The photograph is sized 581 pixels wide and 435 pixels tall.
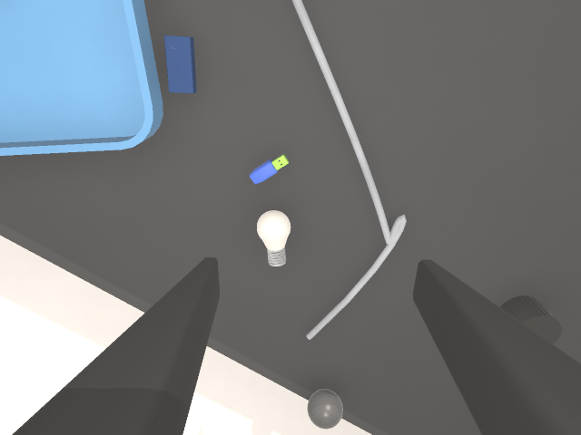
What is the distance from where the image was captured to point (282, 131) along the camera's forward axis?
30.4cm

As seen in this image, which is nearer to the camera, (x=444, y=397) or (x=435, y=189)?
(x=435, y=189)

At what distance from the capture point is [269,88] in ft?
0.95

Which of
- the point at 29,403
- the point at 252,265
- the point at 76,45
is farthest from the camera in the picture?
the point at 29,403

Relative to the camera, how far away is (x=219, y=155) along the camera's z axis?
1.024 ft

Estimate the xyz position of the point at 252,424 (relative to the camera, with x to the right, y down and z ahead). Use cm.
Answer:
(-7.4, 40.6, 71.7)

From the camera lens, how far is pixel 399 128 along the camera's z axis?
0.30 metres

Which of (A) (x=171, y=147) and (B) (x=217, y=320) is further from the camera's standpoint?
(B) (x=217, y=320)

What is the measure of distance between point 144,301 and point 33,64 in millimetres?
228

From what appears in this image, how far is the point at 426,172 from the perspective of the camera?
0.32 meters

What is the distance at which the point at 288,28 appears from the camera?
0.896ft

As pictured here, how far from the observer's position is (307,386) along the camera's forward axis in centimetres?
42.4

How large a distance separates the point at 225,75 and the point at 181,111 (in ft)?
0.15

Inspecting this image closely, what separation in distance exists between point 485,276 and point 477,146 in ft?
0.44

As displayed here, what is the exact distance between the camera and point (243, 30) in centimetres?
27.3

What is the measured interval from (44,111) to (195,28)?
0.459ft

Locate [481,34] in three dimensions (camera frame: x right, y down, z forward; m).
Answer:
(0.144, -0.138, 0.275)
